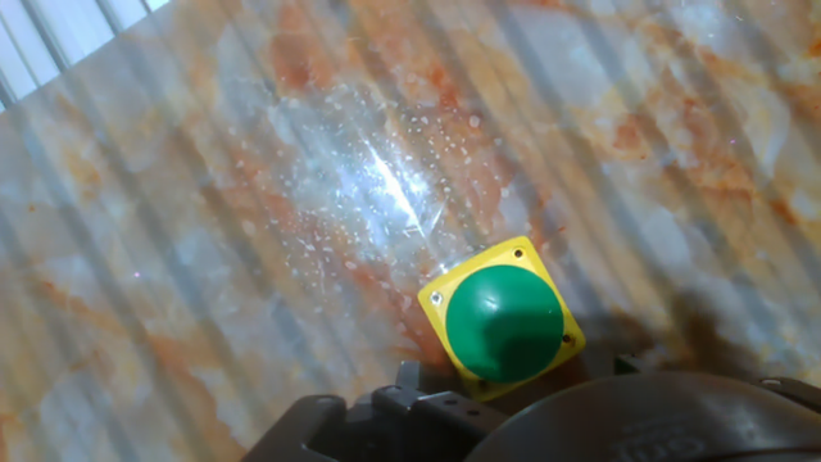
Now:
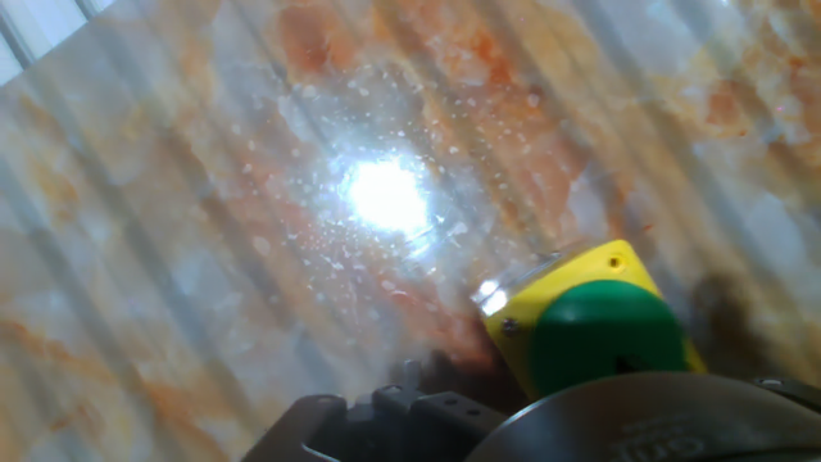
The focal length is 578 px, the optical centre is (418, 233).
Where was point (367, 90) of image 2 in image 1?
[340, 105]
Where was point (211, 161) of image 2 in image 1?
[210, 156]
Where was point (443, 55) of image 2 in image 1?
[403, 81]
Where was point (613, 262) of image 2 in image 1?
[517, 253]
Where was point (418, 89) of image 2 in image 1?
[382, 106]
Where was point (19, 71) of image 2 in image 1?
[57, 74]
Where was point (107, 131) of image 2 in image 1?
[126, 128]
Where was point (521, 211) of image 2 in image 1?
[460, 210]
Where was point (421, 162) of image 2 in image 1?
[381, 166]
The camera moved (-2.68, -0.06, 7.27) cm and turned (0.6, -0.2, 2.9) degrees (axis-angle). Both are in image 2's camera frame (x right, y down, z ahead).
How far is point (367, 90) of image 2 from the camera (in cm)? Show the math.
In image 1: (340, 105)
Lens distortion: small
Corrected for the turn = (340, 105) rotated by (-0.6, 0.2, -2.9) degrees = (336, 115)
Parallax in x = 336 - 367 = -31 px
Pixels from centre = 336 - 418 = -82 px
Depth = (focal length * move right - pixels from centre * move ahead) / parallax = (578 * (-2.68) - (-82) * 7.27) / (-31) = (-1549.04 - (-596.14)) / (-31) = -952.9 / (-31) = 30.7 cm
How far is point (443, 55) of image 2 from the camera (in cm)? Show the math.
In image 1: (403, 81)
Lens distortion: small
Corrected for the turn = (403, 81) rotated by (-0.6, 0.2, -2.9) degrees = (398, 88)
Parallax in x = 398 - 443 = -45 px
Pixels from centre = 398 - 418 = -20 px
Depth = (focal length * move right - pixels from centre * move ahead) / parallax = (578 * (-2.68) - (-20) * 7.27) / (-45) = (-1549.04 - (-145.4)) / (-45) = -1403.64 / (-45) = 31.2 cm
